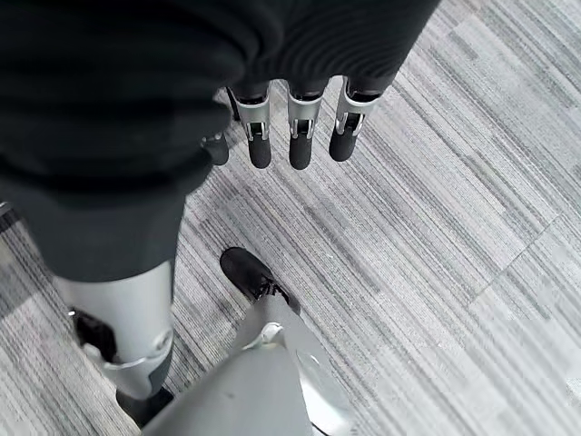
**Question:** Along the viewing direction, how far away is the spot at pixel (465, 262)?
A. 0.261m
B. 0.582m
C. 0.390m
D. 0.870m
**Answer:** B

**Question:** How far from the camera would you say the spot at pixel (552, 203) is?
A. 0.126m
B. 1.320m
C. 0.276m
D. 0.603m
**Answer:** D

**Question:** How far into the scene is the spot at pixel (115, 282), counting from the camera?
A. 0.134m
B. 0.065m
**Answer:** B

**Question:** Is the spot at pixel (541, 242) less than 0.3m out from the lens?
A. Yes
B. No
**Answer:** B

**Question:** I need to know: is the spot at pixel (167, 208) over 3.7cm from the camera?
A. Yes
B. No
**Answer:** A

